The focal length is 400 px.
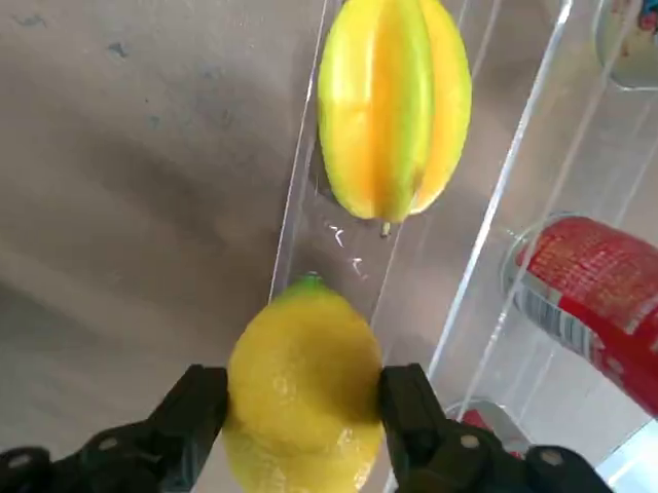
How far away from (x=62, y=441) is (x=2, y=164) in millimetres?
176

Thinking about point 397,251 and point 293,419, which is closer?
point 293,419

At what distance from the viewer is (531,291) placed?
16.5 cm

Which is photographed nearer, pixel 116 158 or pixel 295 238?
pixel 116 158

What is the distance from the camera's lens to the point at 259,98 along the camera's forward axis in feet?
0.66

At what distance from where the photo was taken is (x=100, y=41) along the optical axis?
176 mm

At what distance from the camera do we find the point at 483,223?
0.26m

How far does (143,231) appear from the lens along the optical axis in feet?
0.70

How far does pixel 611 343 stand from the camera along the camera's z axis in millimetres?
131

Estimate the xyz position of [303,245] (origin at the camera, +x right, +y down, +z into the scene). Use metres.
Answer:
(-0.017, -0.003, 0.238)

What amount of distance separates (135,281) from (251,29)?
147 mm

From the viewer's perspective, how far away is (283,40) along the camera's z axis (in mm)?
193

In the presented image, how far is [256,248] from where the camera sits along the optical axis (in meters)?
0.23

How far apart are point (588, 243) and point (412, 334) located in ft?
0.50

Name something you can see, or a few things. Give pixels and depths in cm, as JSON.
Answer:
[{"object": "yellow-green star fruit", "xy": [396, 103], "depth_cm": 15.7}, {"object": "yellow fruit", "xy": [300, 385], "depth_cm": 12.2}]

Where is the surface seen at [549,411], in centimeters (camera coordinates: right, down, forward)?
(19.9, 14.8, 36.2)

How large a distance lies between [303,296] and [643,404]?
0.12m
